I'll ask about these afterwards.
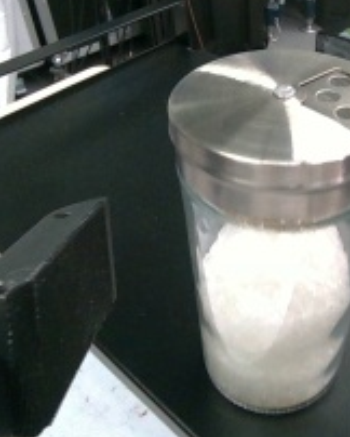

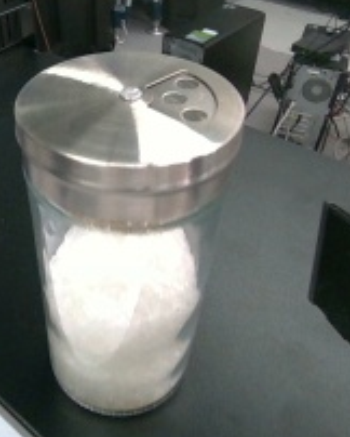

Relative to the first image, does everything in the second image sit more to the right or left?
left
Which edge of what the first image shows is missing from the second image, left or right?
left
